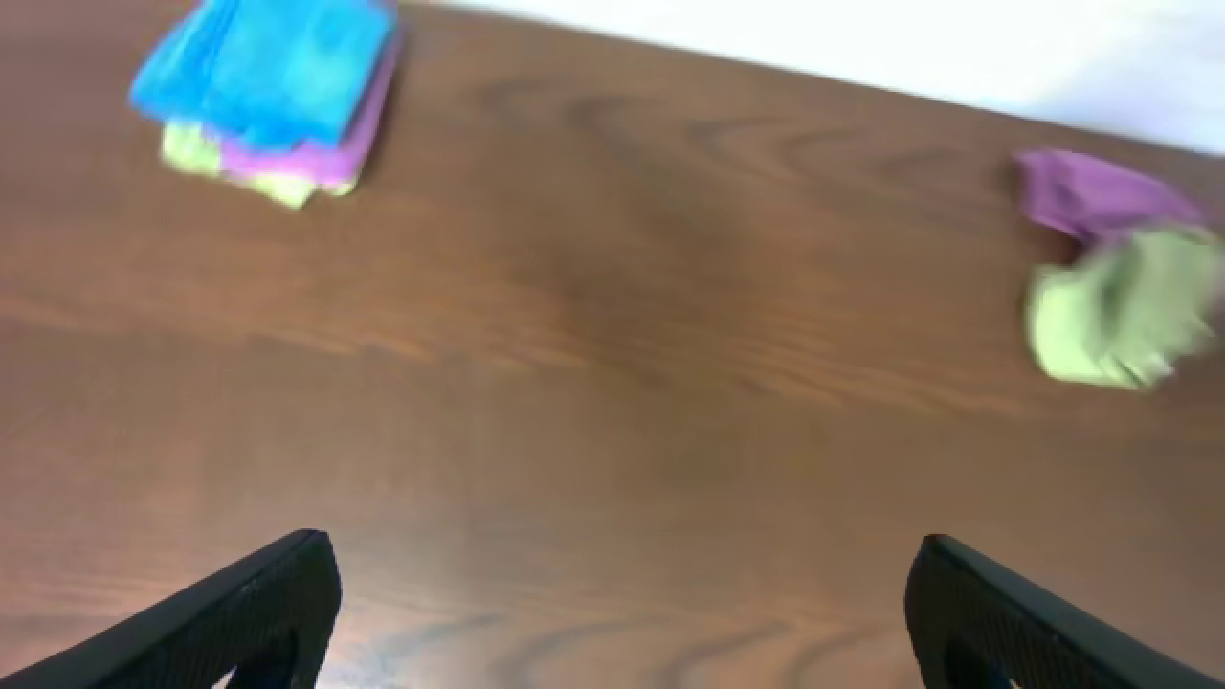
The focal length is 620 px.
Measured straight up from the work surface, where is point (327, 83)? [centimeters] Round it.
It's 8 cm up.

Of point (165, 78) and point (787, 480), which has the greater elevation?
Point (165, 78) is higher.

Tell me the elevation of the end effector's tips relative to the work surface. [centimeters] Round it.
The drop is 38 cm.

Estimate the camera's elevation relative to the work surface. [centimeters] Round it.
It's 48 cm up.

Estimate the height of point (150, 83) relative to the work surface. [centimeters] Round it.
It's 9 cm up.

